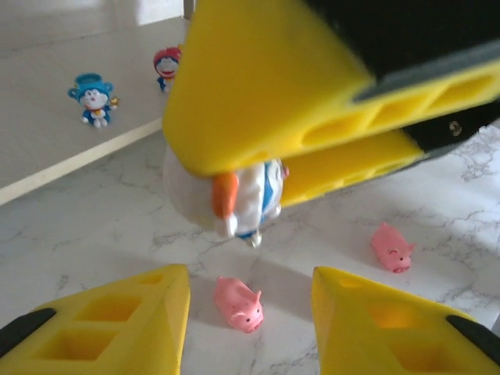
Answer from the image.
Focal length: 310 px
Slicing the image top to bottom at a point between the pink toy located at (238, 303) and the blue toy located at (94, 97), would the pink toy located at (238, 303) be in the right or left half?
Right
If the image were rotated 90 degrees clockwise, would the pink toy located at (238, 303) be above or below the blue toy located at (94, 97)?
Below
